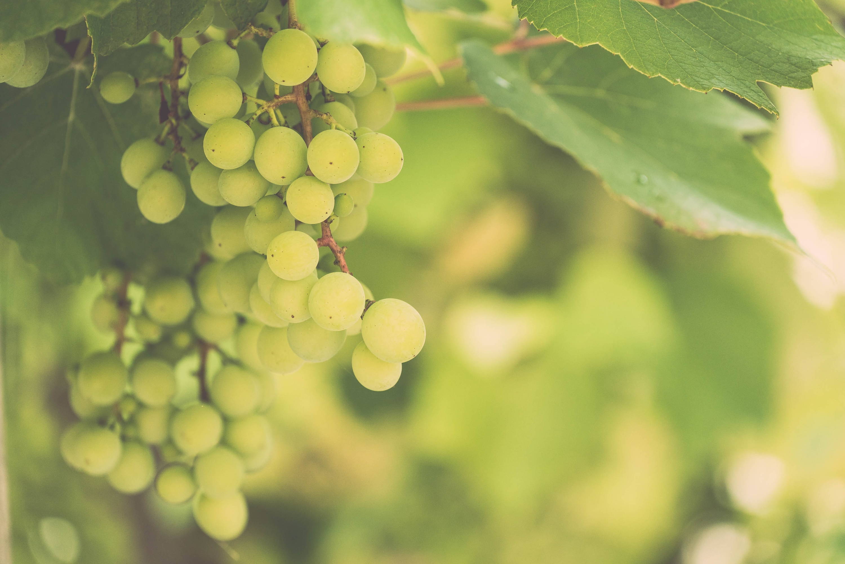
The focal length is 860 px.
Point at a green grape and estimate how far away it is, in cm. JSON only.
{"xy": [393, 330], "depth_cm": 20.4}
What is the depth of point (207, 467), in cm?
27.7
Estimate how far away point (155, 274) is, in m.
0.270
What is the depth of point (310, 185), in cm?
20.6
